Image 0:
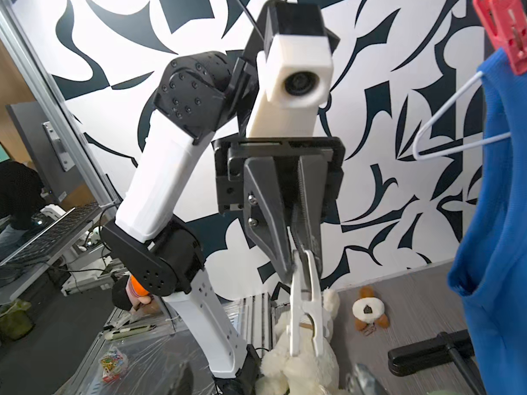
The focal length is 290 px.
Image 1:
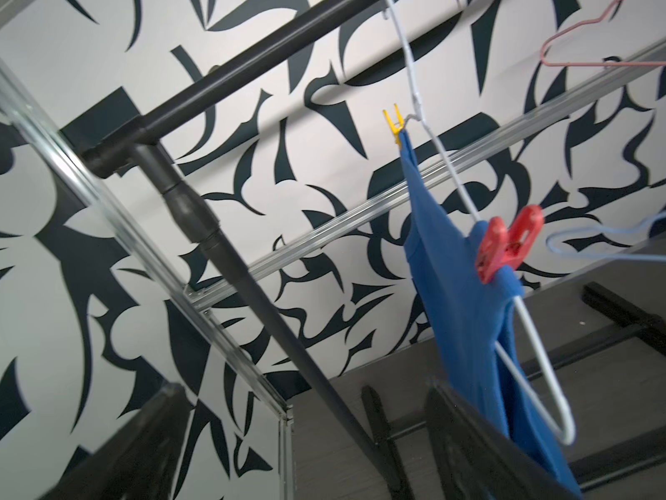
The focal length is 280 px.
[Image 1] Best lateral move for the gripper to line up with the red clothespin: right.
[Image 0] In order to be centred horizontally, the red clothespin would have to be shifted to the left.
